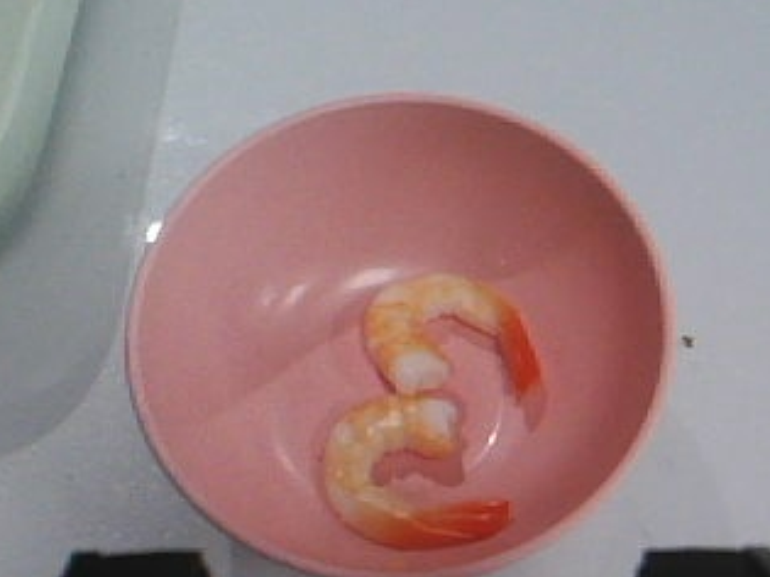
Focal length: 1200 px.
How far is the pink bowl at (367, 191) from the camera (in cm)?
30.7
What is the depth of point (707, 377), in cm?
34.9
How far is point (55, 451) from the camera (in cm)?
34.9
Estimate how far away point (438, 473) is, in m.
0.328
